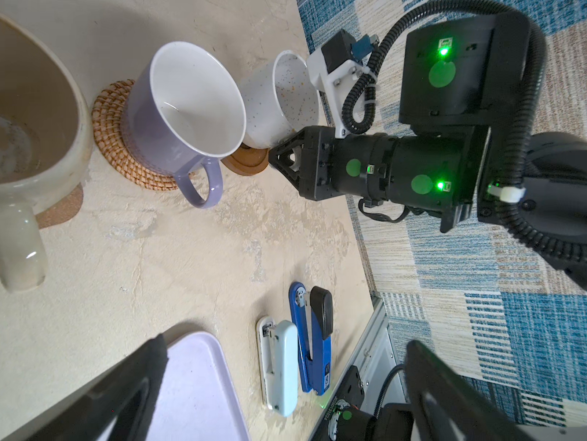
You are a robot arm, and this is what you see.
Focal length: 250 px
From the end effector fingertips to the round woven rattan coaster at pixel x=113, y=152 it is 9 inches.
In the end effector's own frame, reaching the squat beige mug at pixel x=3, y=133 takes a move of 8 inches to the left, 2 inches up and 5 inches forward.
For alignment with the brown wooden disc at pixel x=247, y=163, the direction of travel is left.
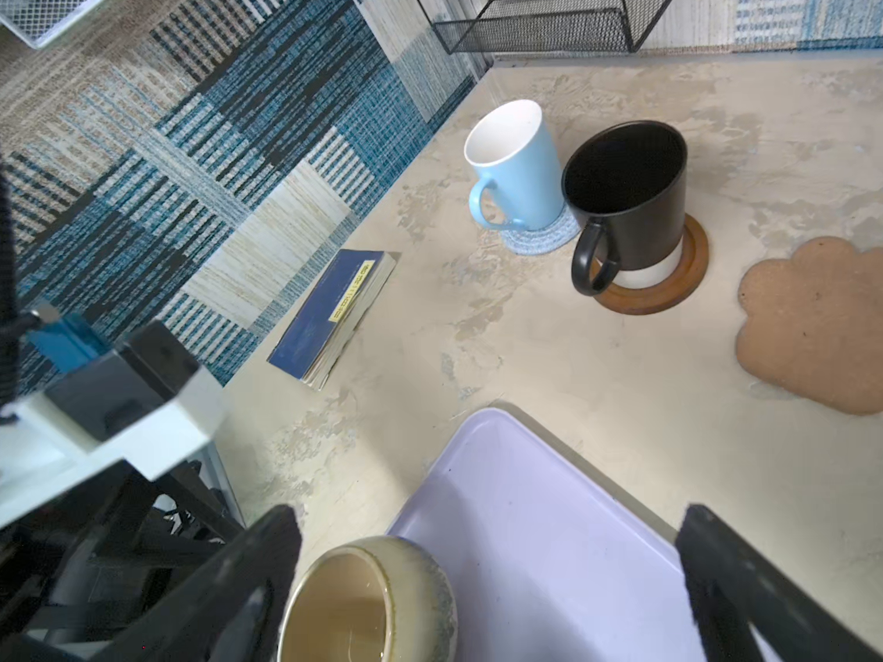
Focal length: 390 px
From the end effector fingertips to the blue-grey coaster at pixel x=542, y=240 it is 14 inches.
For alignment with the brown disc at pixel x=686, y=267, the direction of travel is right.
